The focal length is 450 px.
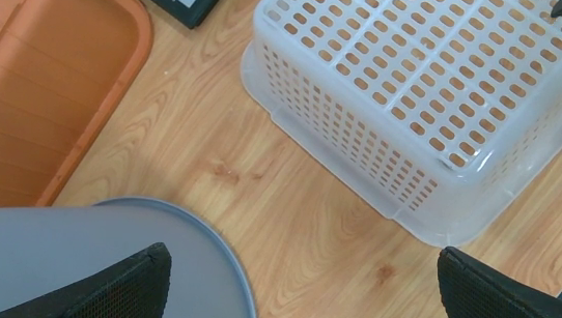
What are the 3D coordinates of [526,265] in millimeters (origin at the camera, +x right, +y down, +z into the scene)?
(198, 86, 344)

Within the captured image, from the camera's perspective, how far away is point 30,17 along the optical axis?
0.37 meters

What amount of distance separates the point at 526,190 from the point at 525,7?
0.488ft

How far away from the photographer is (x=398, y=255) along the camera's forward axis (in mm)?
369

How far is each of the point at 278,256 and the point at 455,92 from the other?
20.4 centimetres

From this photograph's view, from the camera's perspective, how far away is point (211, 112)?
0.43 m

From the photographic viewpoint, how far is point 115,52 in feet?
1.44

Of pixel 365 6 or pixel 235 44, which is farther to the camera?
pixel 235 44

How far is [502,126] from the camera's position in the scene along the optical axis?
0.888ft

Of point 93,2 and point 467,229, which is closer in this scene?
point 467,229

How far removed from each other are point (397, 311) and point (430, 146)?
15.9cm

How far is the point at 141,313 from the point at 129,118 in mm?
356

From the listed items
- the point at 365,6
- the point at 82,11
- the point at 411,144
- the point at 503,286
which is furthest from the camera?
the point at 82,11

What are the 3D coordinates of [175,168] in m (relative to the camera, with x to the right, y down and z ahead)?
(-0.099, 0.010, 0.431)

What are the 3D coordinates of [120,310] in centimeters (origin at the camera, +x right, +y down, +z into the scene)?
(-3.9, 3.7, 10.8)

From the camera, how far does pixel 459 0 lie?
292 mm

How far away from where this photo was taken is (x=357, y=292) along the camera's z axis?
37.2 cm

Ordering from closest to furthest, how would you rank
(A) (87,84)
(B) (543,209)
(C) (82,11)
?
(B) (543,209) < (C) (82,11) < (A) (87,84)

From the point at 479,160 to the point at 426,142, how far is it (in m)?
0.03

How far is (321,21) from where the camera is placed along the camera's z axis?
1.022 feet

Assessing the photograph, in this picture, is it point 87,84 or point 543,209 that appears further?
point 87,84

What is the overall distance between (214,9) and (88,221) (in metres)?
0.24

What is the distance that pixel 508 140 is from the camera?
0.891 ft
